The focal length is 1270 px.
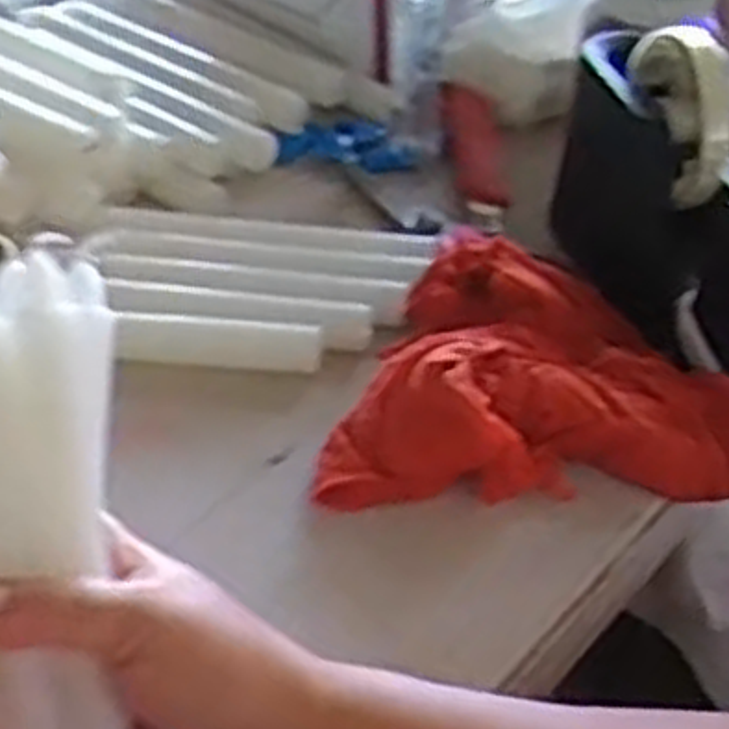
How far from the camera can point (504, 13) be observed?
817 millimetres

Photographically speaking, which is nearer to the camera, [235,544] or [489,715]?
[489,715]

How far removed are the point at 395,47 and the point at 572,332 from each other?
26.4cm

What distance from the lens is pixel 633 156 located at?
2.125ft

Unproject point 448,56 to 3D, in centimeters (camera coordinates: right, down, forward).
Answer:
(5.4, -19.2, 82.7)

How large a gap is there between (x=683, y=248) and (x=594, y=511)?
15.5cm

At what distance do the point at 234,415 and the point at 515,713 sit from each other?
0.232 meters

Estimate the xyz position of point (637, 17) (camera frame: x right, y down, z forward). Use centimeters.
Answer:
(16.0, -20.0, 76.6)

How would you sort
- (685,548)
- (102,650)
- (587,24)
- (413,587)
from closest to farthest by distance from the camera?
(102,650)
(413,587)
(685,548)
(587,24)

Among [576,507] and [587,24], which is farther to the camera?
[587,24]

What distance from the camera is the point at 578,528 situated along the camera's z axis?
54.9 cm

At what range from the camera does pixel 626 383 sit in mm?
582

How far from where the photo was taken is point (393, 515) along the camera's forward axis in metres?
0.544

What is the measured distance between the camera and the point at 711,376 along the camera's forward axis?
1.935ft

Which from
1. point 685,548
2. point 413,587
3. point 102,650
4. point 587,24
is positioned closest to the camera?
point 102,650

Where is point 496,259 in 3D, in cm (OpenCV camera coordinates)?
(6.5, -5.0, 62.9)

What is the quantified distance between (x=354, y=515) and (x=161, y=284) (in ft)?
0.554

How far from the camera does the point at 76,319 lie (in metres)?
0.412

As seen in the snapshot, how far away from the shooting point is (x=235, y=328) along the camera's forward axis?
62.3cm

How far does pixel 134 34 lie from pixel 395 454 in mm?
416

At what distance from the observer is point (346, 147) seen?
80.1cm

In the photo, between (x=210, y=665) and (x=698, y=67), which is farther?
(x=698, y=67)

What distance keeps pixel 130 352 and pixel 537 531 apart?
21.7 cm
